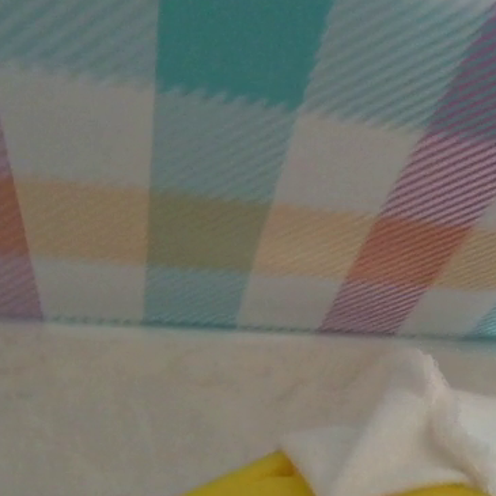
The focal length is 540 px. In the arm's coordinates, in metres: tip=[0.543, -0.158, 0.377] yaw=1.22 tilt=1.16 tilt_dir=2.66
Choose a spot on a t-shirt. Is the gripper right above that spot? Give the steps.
T-shirt: pixel (397, 445)
Spot straight below the gripper: below the image
Offset right in the image: about 0.007 m
Offset up in the image: about 0.001 m
Image right, in the arm's axes = (cos(yaw), sin(yaw)) = (cos(1.22), sin(1.22)) = (0.344, 0.939)
Image up, in the arm's axes = (-sin(yaw), cos(yaw)) = (-0.939, 0.344)
Move = offset right * image right + offset up * image up = 0.007 * (0.344, 0.939) + 0.001 * (-0.939, 0.344) = (0.001, 0.007) m
Goal = tip + move = (0.543, -0.158) + (0.001, 0.007) = (0.544, -0.151) m
Length of the move = sqrt(0.001^2 + 0.007^2) = 0.007 m
Lined up (within 0.02 m)? 0.007 < 0.02, so yes
